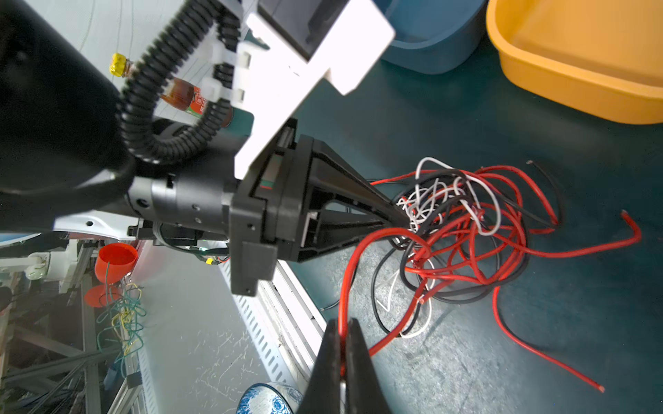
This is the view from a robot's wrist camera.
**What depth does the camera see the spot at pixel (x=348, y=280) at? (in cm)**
10.0

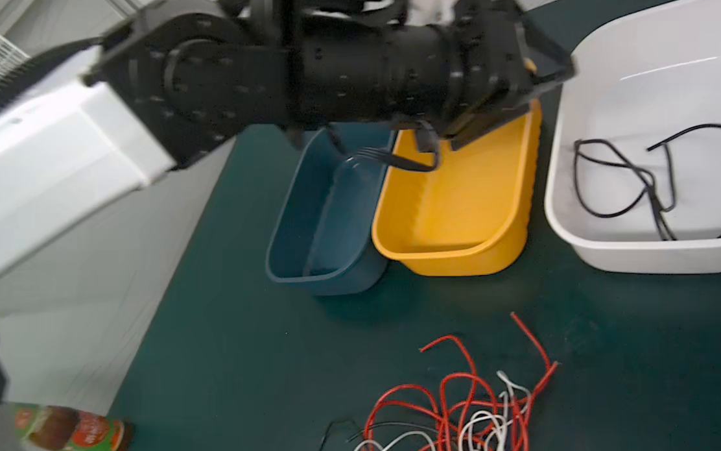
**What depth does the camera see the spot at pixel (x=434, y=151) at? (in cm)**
33.8

